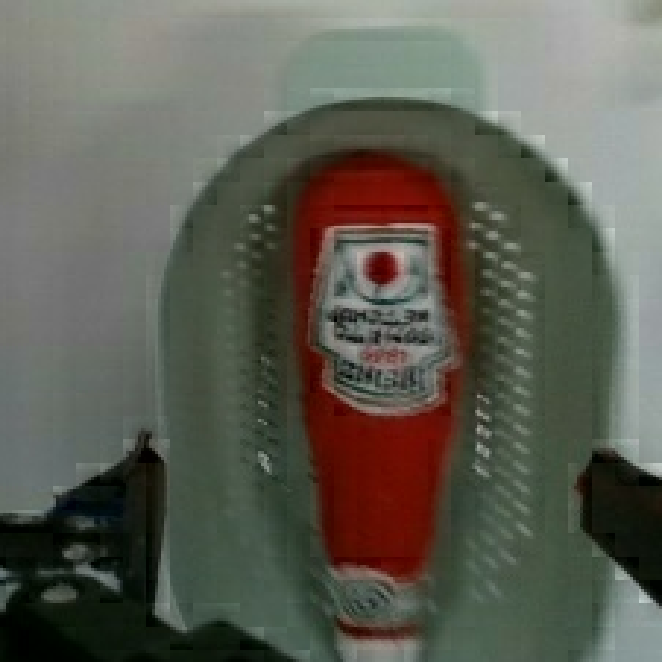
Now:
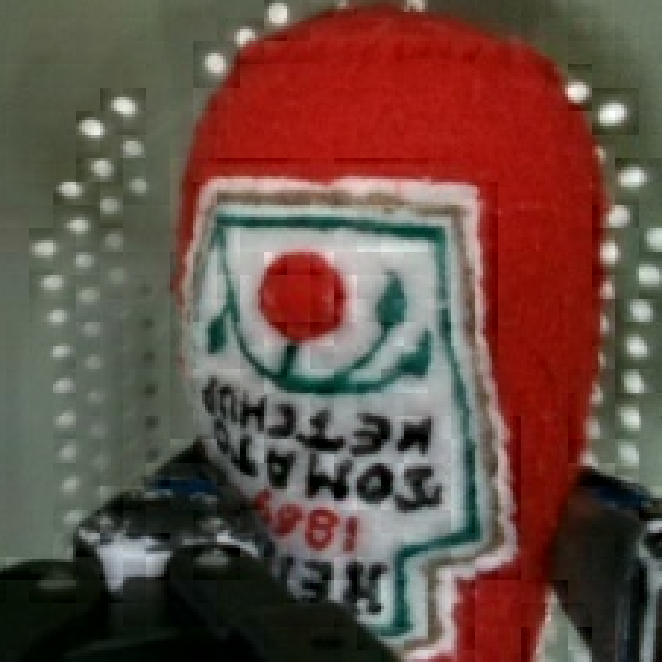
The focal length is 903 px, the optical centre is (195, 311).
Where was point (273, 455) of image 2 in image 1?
moved
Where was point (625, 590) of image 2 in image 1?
on the gripper
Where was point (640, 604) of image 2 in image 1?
on the gripper
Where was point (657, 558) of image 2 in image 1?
on the gripper
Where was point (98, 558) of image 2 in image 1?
on the gripper
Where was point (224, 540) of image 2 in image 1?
on the gripper
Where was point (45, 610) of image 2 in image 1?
on the gripper
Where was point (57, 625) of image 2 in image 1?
on the gripper
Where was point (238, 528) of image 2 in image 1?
on the gripper
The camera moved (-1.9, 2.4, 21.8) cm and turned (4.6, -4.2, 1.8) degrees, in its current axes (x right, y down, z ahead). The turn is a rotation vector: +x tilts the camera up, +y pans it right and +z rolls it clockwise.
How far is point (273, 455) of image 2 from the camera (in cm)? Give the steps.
Match in image 1: it moved, so can't triangulate
Estimated depth ≈ 13.6 cm
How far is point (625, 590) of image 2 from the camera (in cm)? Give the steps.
Match in image 1: it moves with the camera, so can't triangulate
Estimated depth ≈ 12.4 cm
